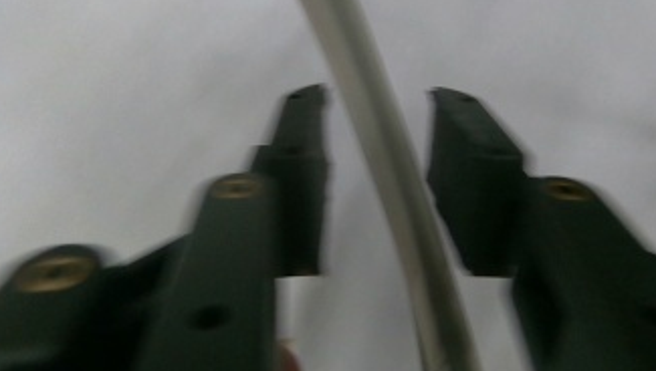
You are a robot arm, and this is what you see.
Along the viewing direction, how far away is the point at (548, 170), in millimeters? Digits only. 215
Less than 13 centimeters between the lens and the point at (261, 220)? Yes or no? yes
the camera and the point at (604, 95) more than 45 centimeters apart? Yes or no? no
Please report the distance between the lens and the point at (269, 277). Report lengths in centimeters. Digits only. 6.5
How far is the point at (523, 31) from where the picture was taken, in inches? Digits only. 9.1
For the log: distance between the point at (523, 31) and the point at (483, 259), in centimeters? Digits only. 18.8
